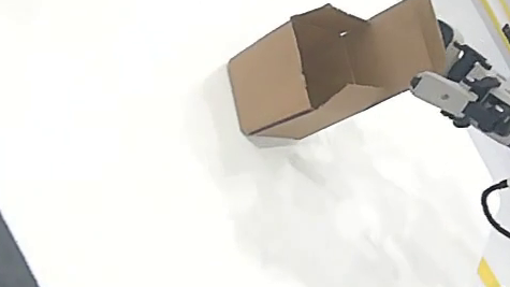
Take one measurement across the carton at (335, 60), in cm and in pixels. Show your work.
Real span ~ 19.3 cm
Endpoints: (235, 106), (435, 15)
Span in the image = sqrt((435 - 235)**2 + (106 - 15)**2) = 220 px
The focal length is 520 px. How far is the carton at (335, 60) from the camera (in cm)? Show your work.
Depth = focal length * real span / span in the image = 520 * 19.3 / 220 = 45.6 cm
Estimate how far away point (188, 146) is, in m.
0.435
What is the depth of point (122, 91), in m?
0.402
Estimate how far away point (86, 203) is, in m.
0.355
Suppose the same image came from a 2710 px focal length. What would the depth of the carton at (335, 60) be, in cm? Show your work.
Depth = focal length * real span / span in the image = 2710 * 19.3 / 220 = 237.7 cm
